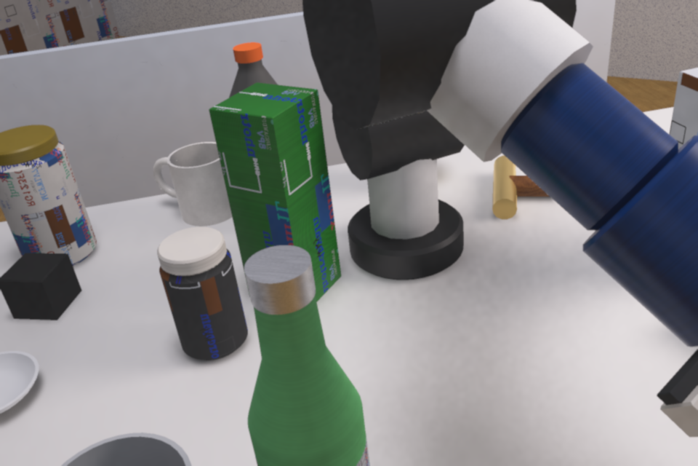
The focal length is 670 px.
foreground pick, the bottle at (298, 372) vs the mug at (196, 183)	The bottle.
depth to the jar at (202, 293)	551 mm.
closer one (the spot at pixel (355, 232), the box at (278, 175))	The box at (278, 175).
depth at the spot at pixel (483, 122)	294 mm.
